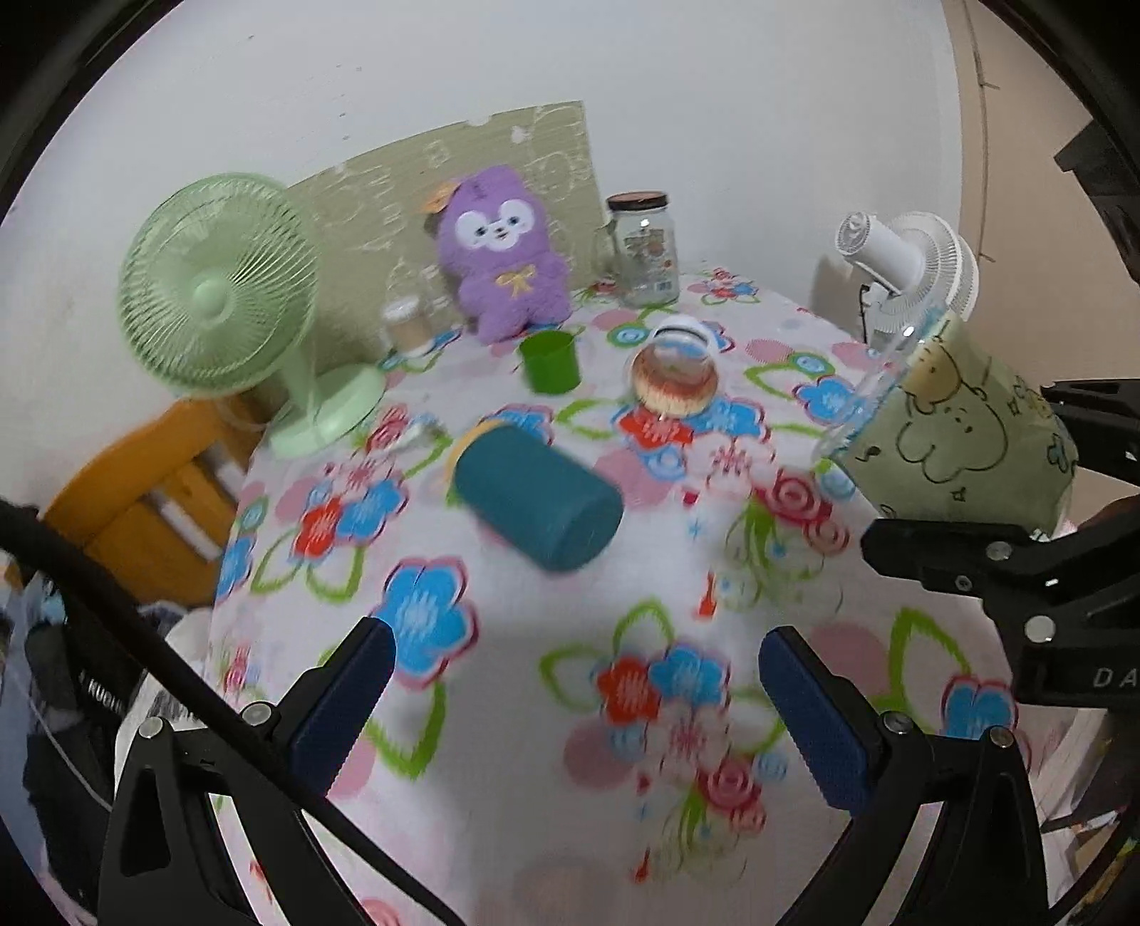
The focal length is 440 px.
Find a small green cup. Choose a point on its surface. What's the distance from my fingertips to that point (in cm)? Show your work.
Where the fingertips would meet: pixel (572, 611), depth ≈ 13.1 cm
Small green cup: pixel (548, 352), depth ≈ 39.4 cm
Ahead = object depth − fingertip depth = 39.4 − 13.1 = 26.3 cm
Right of the fingertips ≈ -2.4 cm
Down from the fingertips ≈ -17.0 cm
Straight-line distance = √(ahead² + right² + down²) = √(26.3² + (-2.4)² + (-17.0)²) = 31.4 cm
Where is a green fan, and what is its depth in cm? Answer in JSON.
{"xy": [247, 310], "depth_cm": 27.6}
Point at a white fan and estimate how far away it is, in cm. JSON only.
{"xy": [908, 287], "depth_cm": 53.4}
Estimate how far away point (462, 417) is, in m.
0.403
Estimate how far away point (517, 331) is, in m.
0.500
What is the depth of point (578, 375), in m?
0.397
